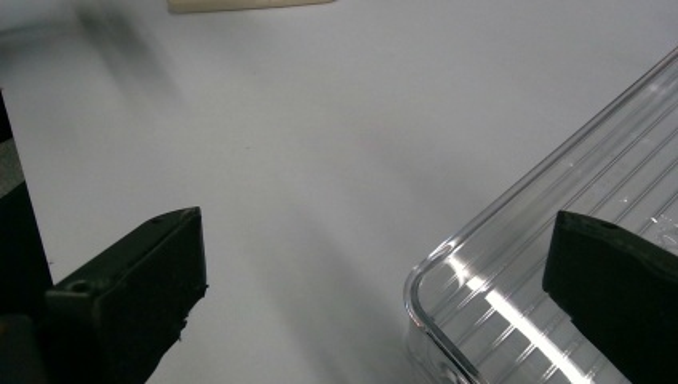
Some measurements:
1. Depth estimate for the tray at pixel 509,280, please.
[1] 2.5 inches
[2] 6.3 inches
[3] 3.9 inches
[2]
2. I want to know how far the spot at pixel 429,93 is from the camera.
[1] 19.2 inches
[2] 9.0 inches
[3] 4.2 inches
[2]
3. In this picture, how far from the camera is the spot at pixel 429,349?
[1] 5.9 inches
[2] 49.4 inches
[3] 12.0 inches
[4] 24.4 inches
[1]
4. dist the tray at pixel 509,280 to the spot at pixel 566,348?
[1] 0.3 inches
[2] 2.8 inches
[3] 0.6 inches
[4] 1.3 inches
[4]
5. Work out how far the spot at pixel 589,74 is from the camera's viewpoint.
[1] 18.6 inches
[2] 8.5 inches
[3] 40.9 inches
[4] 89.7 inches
[2]
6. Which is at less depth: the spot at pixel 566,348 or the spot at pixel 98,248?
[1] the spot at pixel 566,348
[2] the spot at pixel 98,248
[1]
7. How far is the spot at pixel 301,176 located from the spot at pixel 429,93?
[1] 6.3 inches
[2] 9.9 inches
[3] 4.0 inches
[3]
